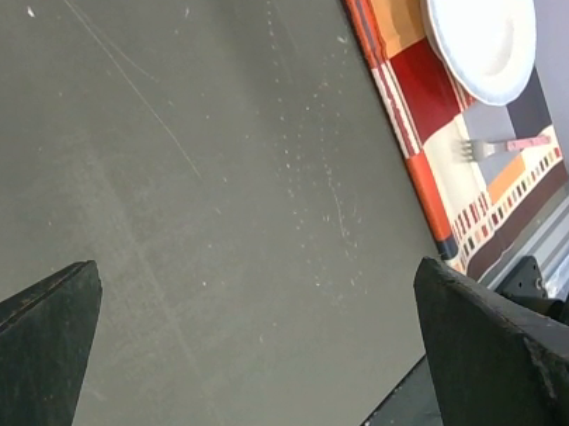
Q1. How far from the camera would you say the bare table at (146,79) is? In inches, please. Roughly is fine. Just the number.
A1. 15

Q2. From this vantage point, how far off is the point at (287,180)? In inches, please. Roughly is fine. Just the number.
A2. 18

Q3. Quick check: how far is the bare table at (146,79) from the point at (195,331)? In inches, please. Roughly is fine. Just the number.
A3. 7

Q4. Checking: how far is the point at (561,47) from my camera right now? In inches, please. Roughly is fine. Just the number.
A4. 29

Q5. Quick check: how far is the point at (200,194) from the point at (561,47)? In inches, please. Roughly is fine. Just the number.
A5. 23

Q6. Does the camera see the point at (322,108) from a shorter distance than the point at (195,331)?
A6. no

